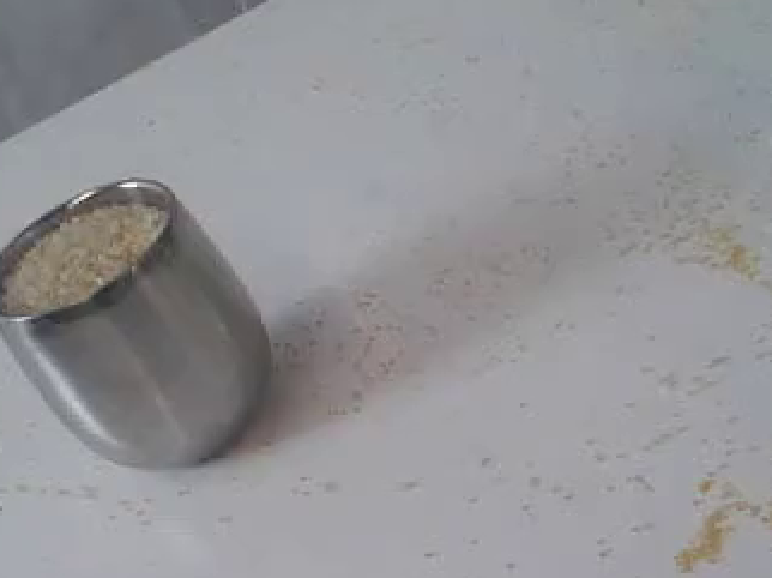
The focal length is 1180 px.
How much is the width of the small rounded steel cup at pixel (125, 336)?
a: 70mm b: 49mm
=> a
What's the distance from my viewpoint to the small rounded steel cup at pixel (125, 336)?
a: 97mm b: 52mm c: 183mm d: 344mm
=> d
